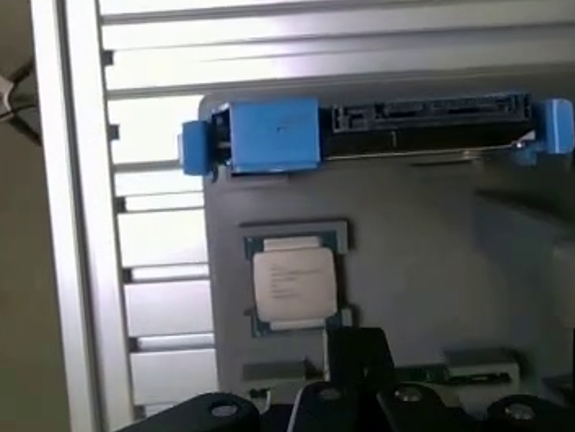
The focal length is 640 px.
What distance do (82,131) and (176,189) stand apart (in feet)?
0.194

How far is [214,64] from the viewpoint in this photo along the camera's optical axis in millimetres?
335

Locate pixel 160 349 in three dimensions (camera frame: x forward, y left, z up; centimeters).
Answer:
(36.0, 7.0, -7.3)

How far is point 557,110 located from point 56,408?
1.206m

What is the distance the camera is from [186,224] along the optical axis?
1.139 ft

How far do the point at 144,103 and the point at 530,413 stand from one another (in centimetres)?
27.5

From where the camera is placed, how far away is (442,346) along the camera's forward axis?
348 mm

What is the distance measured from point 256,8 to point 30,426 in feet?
3.638

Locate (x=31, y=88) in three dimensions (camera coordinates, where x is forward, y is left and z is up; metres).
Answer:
(0.817, 0.328, 0.163)

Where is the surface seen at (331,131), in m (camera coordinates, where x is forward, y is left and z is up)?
(0.188, -0.013, 0.025)

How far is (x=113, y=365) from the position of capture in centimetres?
35.9

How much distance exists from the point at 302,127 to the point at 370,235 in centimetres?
16.6

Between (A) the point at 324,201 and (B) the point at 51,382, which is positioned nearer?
(A) the point at 324,201

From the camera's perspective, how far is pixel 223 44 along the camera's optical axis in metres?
0.333

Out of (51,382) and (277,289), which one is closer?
(277,289)

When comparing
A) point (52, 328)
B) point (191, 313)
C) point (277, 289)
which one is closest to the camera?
point (277, 289)

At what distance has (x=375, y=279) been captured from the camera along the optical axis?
343 millimetres

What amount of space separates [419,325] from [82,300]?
181 mm

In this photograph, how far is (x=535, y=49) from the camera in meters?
0.331

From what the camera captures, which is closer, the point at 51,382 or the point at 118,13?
the point at 118,13

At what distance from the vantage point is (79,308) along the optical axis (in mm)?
351

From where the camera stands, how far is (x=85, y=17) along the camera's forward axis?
0.331 m

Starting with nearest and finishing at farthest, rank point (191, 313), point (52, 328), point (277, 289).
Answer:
point (277, 289)
point (191, 313)
point (52, 328)
